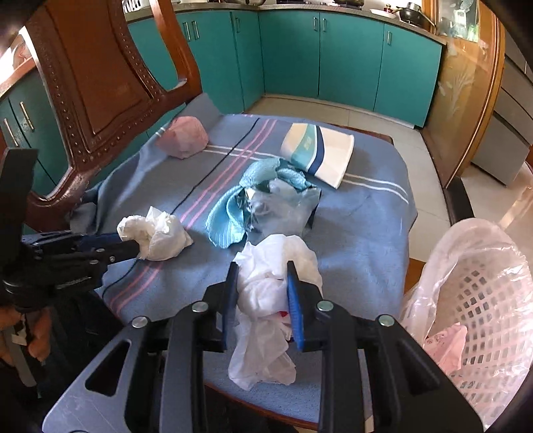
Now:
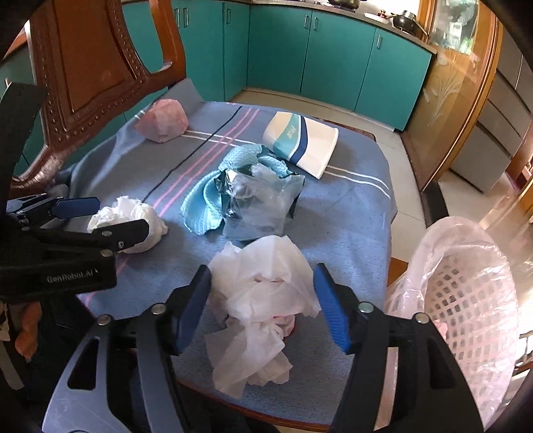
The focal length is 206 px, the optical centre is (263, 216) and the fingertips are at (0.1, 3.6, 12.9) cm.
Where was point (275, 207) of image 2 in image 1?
[292, 221]
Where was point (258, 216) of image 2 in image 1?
[276, 229]
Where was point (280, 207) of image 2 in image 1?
[297, 221]
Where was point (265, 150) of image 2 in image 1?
[284, 162]
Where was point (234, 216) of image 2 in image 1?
[254, 231]
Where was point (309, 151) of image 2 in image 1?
[326, 160]
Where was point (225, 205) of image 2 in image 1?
[246, 220]
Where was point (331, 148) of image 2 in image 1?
[348, 156]
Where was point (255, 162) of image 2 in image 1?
[273, 177]
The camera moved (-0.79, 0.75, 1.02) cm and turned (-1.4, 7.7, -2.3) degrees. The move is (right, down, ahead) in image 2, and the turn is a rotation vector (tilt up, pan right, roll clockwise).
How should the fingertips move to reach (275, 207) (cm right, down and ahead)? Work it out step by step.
In image 1: (292, 221)
Lens distortion: small
Corrected for the turn = (292, 221) rotated by (1.4, -7.7, 2.3) degrees = (264, 217)
Parallax in x = 264 - 275 = -11 px
Pixels from centre = 264 - 263 = 1 px
Depth = (focal length * move right - pixels from centre * move ahead) / parallax = (206 * (-0.79) - 1 * 1.02) / (-11) = (-162.74 - 1.02) / (-11) = -163.76 / (-11) = 14.9 cm
Right of the camera = (x - centre x) * depth / focal length = (275 - 263) * 14.9 / 206 = 0.9 cm
Down from the camera = (y - centre y) * depth / focal length = (207 - 216) * 14.9 / 206 = -0.7 cm
Offset = (right, down, depth) - fingertips = (0.9, -0.7, 14.9) - (0.1, 3.6, 12.9) = (0.8, -4.3, 2.0) cm
Between the fingers? no
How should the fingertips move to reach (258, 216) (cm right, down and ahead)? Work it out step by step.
In image 1: (276, 229)
Lens distortion: small
Corrected for the turn = (276, 229) rotated by (1.4, -7.7, 2.3) degrees = (248, 224)
Parallax in x = 248 - 258 = -10 px
Pixels from centre = 248 - 263 = -15 px
Depth = (focal length * move right - pixels from centre * move ahead) / parallax = (206 * (-0.79) - (-15) * 1.02) / (-10) = (-162.74 - (-15.3)) / (-10) = -147.44 / (-10) = 14.7 cm
Right of the camera = (x - centre x) * depth / focal length = (258 - 263) * 14.7 / 206 = -0.4 cm
Down from the camera = (y - centre y) * depth / focal length = (216 - 216) * 14.7 / 206 = 0.0 cm
Offset = (right, down, depth) - fingertips = (-0.4, 0.0, 14.7) - (0.1, 3.6, 12.9) = (-0.5, -3.6, 1.8) cm
Between the fingers? no
